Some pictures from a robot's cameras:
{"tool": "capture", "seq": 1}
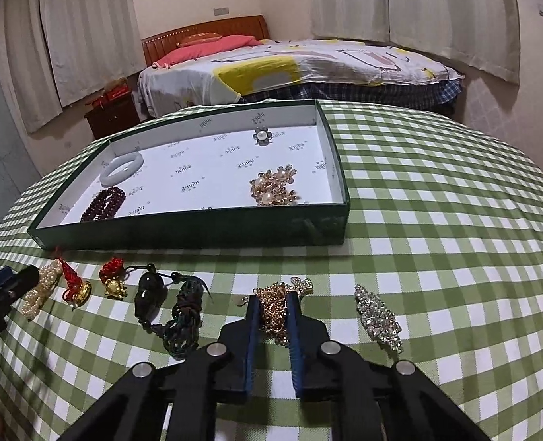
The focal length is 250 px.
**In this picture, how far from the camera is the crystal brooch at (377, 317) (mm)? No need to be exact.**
It's 111 millimeters away.

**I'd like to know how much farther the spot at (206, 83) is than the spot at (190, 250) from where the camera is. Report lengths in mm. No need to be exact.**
by 330 millimeters

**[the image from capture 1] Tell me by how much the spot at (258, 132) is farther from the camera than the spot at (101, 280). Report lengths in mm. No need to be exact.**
By about 111 millimeters.

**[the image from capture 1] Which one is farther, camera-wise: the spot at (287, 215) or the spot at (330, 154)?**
The spot at (330, 154) is more distant.

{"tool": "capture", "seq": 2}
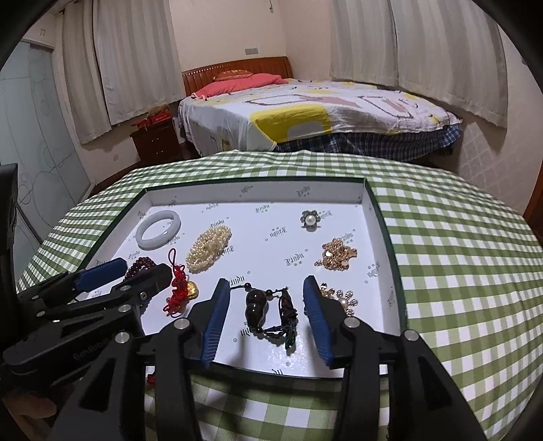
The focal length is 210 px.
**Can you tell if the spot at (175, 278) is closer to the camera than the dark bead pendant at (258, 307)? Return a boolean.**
False

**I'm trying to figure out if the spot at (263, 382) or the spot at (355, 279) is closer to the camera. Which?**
That would be the spot at (263, 382).

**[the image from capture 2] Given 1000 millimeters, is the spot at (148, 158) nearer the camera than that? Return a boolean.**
False

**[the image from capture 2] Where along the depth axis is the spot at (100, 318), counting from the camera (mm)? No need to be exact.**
Looks like 68 millimeters.

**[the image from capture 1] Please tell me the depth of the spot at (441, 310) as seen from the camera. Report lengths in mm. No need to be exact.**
Roughly 109 millimeters.

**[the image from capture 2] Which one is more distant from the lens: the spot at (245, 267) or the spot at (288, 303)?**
The spot at (245, 267), by depth.

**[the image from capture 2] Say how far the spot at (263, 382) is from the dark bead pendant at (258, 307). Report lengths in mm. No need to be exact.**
About 57 millimeters, straight-line.

